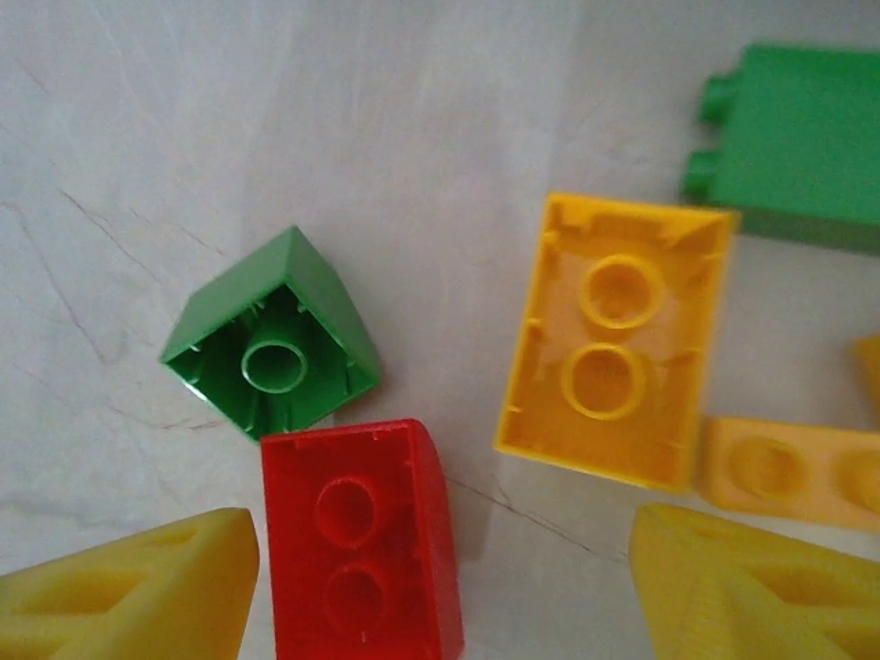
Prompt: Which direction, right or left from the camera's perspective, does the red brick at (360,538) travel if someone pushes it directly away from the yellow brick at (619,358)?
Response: Left.

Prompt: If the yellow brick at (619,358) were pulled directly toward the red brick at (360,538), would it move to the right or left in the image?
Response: Left.

